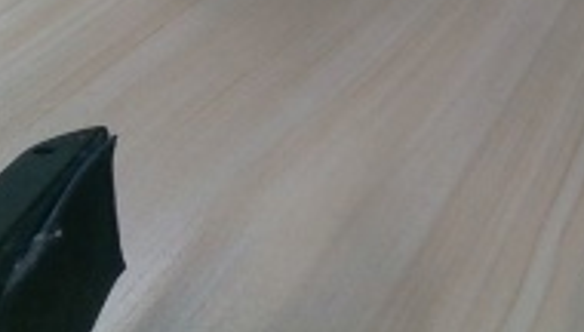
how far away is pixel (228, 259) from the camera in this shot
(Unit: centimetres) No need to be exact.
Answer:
Close to 14 centimetres.
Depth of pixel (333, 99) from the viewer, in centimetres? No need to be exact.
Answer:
17 centimetres or so.
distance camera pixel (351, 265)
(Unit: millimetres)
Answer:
Estimated at 141 millimetres.
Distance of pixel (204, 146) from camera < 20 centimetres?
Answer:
yes
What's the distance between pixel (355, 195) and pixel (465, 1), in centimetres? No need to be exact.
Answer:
About 9 centimetres apart.
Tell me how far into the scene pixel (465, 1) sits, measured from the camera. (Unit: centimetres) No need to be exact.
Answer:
Roughly 20 centimetres from the viewpoint.
